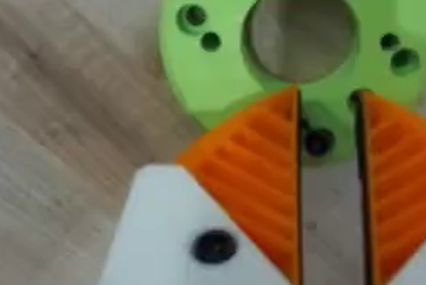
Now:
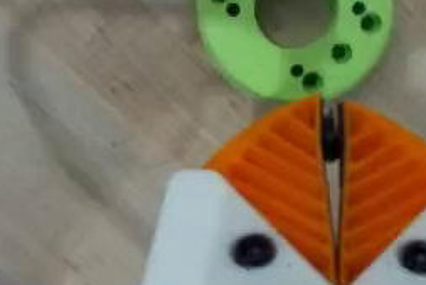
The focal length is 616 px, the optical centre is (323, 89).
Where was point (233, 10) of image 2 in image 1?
[210, 43]
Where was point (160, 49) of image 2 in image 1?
[115, 82]
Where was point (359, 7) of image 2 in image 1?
[390, 40]
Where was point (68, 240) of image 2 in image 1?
out of view
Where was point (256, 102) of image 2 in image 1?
hidden
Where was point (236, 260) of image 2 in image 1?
on the gripper
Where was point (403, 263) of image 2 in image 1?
on the gripper
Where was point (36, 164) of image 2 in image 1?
out of view
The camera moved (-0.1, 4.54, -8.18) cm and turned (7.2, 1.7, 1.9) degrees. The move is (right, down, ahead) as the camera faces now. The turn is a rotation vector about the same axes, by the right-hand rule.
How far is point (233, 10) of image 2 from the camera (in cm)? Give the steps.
Same point in image 1: (210, 43)
Lens distortion: small
Without the rotation = (210, 43) rotated by (-7.2, -1.7, -1.9) degrees = (191, 125)
Parallax in y = 125 - 10 = 115 px
Pixels from centre = 125 - 89 = 36 px
Depth = (focal length · move down - pixels from centre · move ahead) / parallax = (616 · 4.54 - 36 · (-8.18)) / 115 = (2796.64 - (-294.48)) / 115 = 3091.12 / 115 = 26.9 cm
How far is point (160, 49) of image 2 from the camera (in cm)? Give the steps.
Same point in image 1: (115, 82)
Lens distortion: small
Without the rotation = (115, 82) rotated by (-7.2, -1.7, -1.9) degrees = (94, 167)
Parallax in y = 167 - 49 = 118 px
Pixels from centre = 167 - 89 = 78 px
Depth = (focal length · move down - pixels from centre · move ahead) / parallax = (616 · 4.54 - 78 · (-8.18)) / 118 = (2796.64 - (-638.04)) / 118 = 3434.68 / 118 = 29.1 cm
